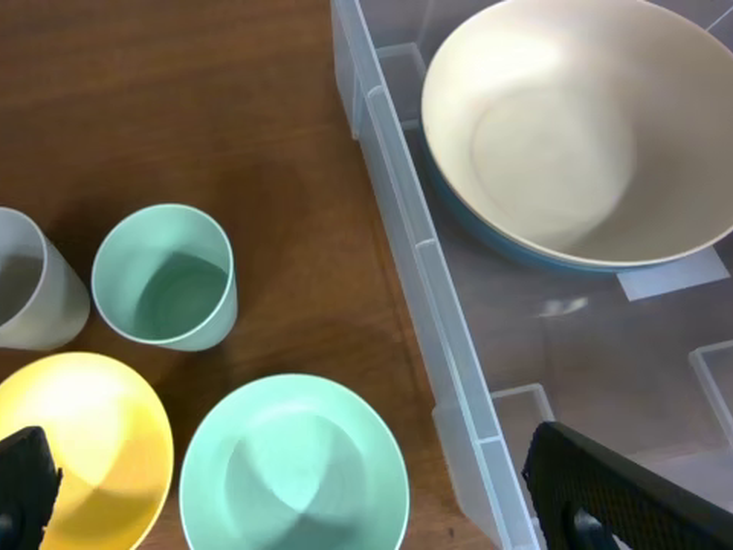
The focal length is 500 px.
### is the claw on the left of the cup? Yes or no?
No

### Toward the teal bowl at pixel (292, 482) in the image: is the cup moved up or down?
Down

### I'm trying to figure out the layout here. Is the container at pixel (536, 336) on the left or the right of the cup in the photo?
Right

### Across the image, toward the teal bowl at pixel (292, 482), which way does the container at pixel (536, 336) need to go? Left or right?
Left

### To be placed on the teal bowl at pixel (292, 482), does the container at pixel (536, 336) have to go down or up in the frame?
Down

